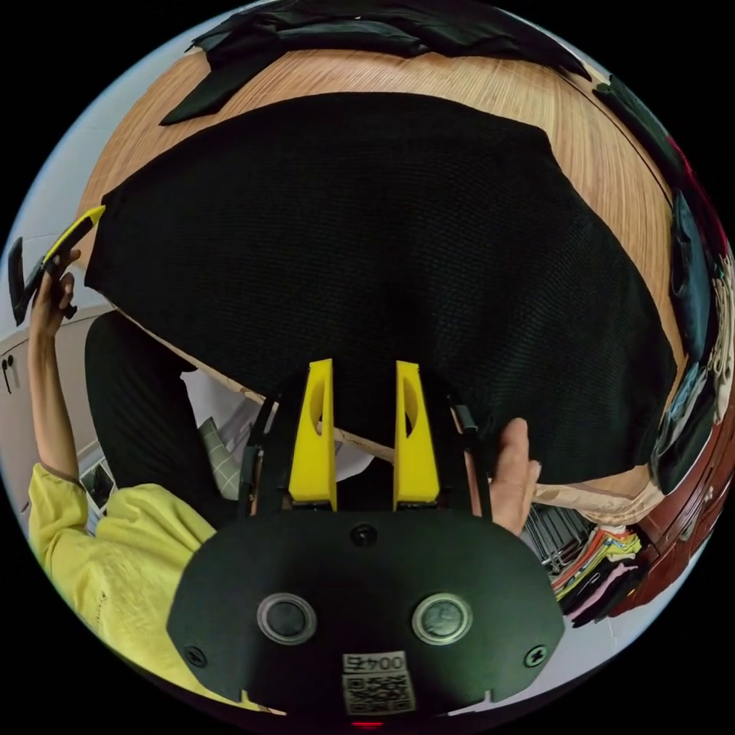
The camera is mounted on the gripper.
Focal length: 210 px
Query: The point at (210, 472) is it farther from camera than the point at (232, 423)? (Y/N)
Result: N
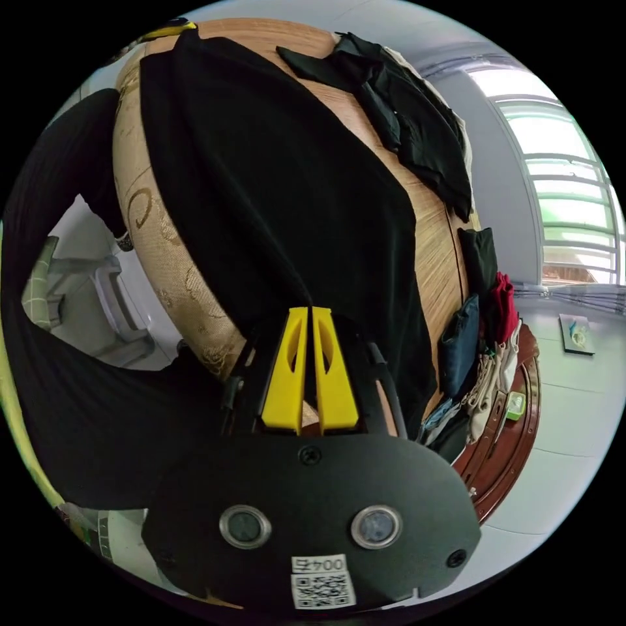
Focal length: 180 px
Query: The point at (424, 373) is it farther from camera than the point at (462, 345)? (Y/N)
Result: N
